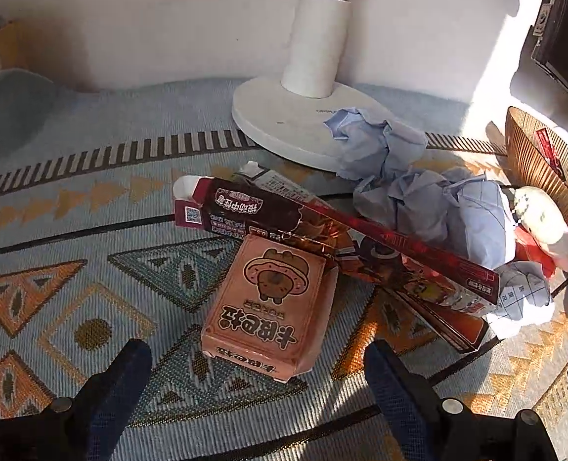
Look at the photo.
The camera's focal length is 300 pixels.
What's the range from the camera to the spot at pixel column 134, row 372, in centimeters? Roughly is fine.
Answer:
Around 8 cm
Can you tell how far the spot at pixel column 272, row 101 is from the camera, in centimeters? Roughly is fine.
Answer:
Around 24 cm
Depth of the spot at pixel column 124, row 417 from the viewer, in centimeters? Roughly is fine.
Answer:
Around 7 cm
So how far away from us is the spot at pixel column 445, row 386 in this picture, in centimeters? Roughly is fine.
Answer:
Around 13 cm
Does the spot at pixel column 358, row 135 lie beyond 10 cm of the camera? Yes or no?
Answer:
Yes
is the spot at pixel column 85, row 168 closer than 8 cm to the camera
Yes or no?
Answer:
No
